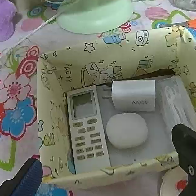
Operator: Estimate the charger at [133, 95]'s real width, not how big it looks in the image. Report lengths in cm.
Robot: 5.6 cm
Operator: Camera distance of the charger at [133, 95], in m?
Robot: 0.239 m
